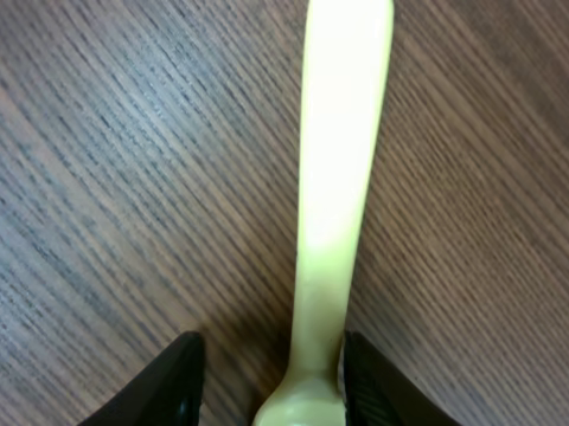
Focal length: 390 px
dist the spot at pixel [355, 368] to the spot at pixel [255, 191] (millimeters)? 49 millimetres.
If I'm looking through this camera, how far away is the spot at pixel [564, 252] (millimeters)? 117 millimetres.
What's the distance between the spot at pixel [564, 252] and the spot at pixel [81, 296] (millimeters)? 138 millimetres.
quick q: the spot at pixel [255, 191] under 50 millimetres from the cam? No.
